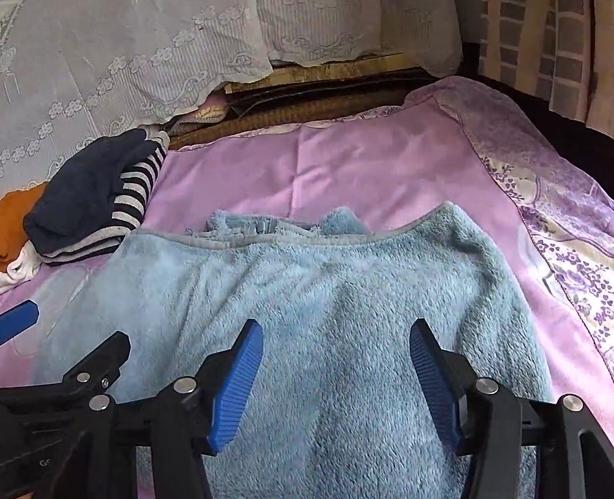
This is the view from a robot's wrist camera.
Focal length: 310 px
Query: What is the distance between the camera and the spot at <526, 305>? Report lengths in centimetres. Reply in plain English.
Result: Its depth is about 13.7 cm.
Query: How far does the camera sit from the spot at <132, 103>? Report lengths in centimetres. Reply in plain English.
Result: Roughly 55.7 cm from the viewpoint.
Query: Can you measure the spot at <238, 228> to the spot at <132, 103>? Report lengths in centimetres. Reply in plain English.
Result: Approximately 54.3 cm.
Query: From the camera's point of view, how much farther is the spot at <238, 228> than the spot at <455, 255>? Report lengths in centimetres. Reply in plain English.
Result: 7.3 cm, approximately.
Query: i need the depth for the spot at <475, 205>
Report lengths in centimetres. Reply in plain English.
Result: Depth: 28.0 cm.
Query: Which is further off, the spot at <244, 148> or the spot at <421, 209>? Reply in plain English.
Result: The spot at <244, 148> is more distant.
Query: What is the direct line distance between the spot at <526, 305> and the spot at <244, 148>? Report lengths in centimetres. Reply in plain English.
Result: Around 41.9 cm, point to point.
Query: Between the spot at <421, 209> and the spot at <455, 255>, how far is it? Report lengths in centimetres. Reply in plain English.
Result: Just about 11.8 cm.
